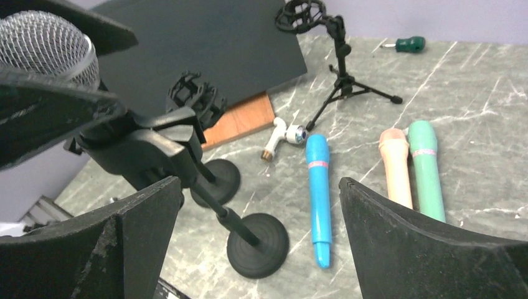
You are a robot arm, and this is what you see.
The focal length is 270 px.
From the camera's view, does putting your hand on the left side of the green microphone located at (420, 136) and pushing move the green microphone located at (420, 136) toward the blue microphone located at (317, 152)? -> no
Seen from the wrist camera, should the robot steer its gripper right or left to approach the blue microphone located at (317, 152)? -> right
